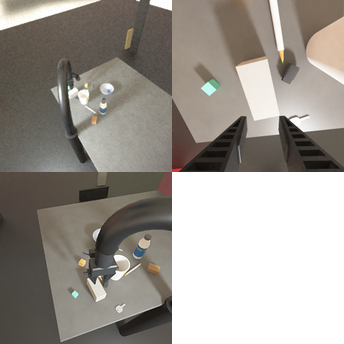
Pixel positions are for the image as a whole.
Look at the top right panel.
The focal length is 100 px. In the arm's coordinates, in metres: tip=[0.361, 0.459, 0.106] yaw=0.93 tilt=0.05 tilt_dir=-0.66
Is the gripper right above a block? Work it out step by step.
Block: pixel (258, 87)
Going straight down, the gripper lands at: (262, 97)
Error right in the image: about -0.006 m
Error up in the image: about 0.015 m
Image right, in the arm's axes = (cos(yaw), sin(yaw)) = (cos(0.93), sin(0.93)) = (0.598, 0.802)
Image up, in the arm's axes = (-sin(yaw), cos(yaw)) = (-0.802, 0.598)
Move = error right * image right + error up * image up = -0.006 * (0.598, 0.802) + 0.015 * (-0.802, 0.598) = (-0.016, 0.004) m
New position = tip + move = (0.361, 0.459) + (-0.016, 0.004) = (0.345, 0.463) m
Length of the move = sqrt((-0.016)^2 + 0.004^2) = 0.016 m
Lined up (within 0.02 m)? 0.016 < 0.02, so yes
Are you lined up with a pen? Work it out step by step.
Pen: pixel (277, 27)
Going straight down, the gripper lands at: (262, 97)
Error right in the image: about 0.023 m
Error up in the image: about 0.098 m
Image right, in the arm's axes = (cos(yaw), sin(yaw)) = (cos(0.93), sin(0.93)) = (0.598, 0.802)
Image up, in the arm's axes = (-sin(yaw), cos(yaw)) = (-0.802, 0.598)
Move = error right * image right + error up * image up = 0.023 * (0.598, 0.802) + 0.098 * (-0.802, 0.598) = (-0.065, 0.077) m
New position = tip + move = (0.361, 0.459) + (-0.065, 0.077) = (0.296, 0.536) m
Length of the move = sqrt((-0.065)^2 + 0.077^2) = 0.101 m
Lined up (within 0.02 m)? 0.101 >= 0.02, so no
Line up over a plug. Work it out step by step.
Plug: pixel (289, 73)
Going straight down, the gripper lands at: (262, 97)
Error right in the image: about 0.047 m
Error up in the image: about 0.029 m
Image right, in the arm's axes = (cos(yaw), sin(yaw)) = (cos(0.93), sin(0.93)) = (0.598, 0.802)
Image up, in the arm's axes = (-sin(yaw), cos(yaw)) = (-0.802, 0.598)
Move = error right * image right + error up * image up = 0.047 * (0.598, 0.802) + 0.029 * (-0.802, 0.598) = (0.005, 0.055) m
New position = tip + move = (0.361, 0.459) + (0.005, 0.055) = (0.366, 0.514) m
Length of the move = sqrt(0.005^2 + 0.055^2) = 0.055 m
Lined up before the move (within 0.02 m)? 0.055 >= 0.02, so no
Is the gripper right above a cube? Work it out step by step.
Cube: pixel (210, 87)
Going straight down, the gripper lands at: (262, 97)
Error right in the image: about -0.093 m
Error up in the image: about 0.006 m
Image right, in the arm's axes = (cos(yaw), sin(yaw)) = (cos(0.93), sin(0.93)) = (0.598, 0.802)
Image up, in the arm's axes = (-sin(yaw), cos(yaw)) = (-0.802, 0.598)
Move = error right * image right + error up * image up = -0.093 * (0.598, 0.802) + 0.006 * (-0.802, 0.598) = (-0.060, -0.071) m
New position = tip + move = (0.361, 0.459) + (-0.060, -0.071) = (0.301, 0.388) m
Length of the move = sqrt((-0.060)^2 + (-0.071)^2) = 0.093 m
Lined up (within 0.02 m)? 0.093 >= 0.02, so no
